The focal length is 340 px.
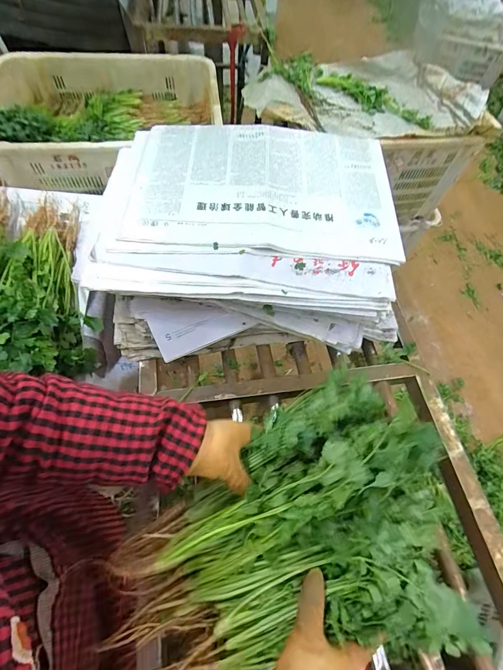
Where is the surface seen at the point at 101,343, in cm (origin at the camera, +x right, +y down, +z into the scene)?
(-23.8, 1.4, 53.4)

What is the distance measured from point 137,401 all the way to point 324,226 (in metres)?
0.35

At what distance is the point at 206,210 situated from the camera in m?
0.47

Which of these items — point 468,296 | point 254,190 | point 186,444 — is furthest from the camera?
point 468,296

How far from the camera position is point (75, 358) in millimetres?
464

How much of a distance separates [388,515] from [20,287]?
1.794 feet

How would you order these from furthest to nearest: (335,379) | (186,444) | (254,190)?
(254,190), (335,379), (186,444)

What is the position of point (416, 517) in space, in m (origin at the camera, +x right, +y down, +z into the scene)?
(0.183, 0.202, 0.372)

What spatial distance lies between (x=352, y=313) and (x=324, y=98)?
1047 millimetres

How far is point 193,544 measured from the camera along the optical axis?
335 millimetres

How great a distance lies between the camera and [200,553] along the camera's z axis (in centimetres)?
37.1

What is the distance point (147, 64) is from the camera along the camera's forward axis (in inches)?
35.22

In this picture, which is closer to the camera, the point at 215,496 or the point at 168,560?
the point at 168,560

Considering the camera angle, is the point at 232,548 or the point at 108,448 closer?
the point at 108,448

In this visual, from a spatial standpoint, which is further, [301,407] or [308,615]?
[301,407]

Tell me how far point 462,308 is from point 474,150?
799 mm

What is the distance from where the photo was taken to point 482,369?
1.53 metres

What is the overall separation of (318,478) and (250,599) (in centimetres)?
14.5

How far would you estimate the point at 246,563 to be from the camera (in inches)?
14.38

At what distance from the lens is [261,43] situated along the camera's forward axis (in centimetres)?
114.3

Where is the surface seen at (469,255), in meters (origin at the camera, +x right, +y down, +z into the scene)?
(1.218, -0.448, 1.879)

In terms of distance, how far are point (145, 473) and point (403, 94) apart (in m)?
1.54

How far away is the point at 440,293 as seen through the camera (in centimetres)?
169.8
